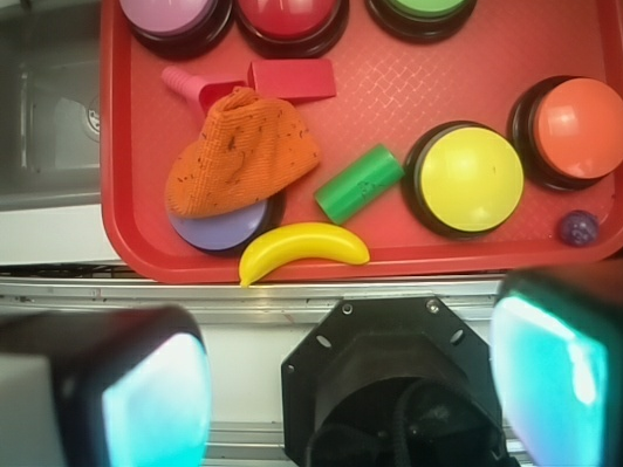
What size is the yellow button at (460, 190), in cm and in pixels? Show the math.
Real span ≈ 6.9 cm
Endpoints: (435, 216), (508, 143)
Span in pixels = √((508 − 435)² + (216 − 143)²) = 103 px
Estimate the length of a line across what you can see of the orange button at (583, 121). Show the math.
Real span ≈ 6.9 cm
Endpoints: (583, 79), (583, 178)
Span in pixels = 178 − 79 = 99 px
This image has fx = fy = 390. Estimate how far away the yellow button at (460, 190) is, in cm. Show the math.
Depth = focal length × real span ÷ span in pixels = 390 × 6.9 ÷ 103 = 26.1 cm
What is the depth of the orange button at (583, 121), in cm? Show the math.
Depth = focal length × real span ÷ span in pixels = 390 × 6.9 ÷ 99 = 27.2 cm
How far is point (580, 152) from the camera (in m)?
0.261
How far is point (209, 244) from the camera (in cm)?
25.6
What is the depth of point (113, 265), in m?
0.282
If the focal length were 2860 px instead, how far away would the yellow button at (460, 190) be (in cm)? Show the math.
Depth = focal length × real span ÷ span in pixels = 2860 × 6.9 ÷ 103 = 191.6 cm
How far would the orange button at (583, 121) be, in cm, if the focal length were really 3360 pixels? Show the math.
Depth = focal length × real span ÷ span in pixels = 3360 × 6.9 ÷ 99 = 234.2 cm
